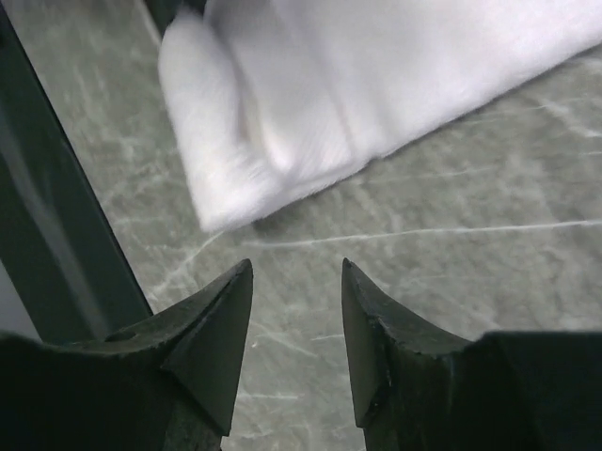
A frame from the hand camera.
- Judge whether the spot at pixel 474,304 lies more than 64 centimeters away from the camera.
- no
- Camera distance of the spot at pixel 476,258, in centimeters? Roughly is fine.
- approx. 26 centimeters
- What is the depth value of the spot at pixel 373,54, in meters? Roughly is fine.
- approx. 0.25 meters
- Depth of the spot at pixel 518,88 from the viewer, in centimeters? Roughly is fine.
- approx. 25 centimeters
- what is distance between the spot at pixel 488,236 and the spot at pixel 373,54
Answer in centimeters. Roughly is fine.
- approx. 15 centimeters
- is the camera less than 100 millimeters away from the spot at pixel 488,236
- no
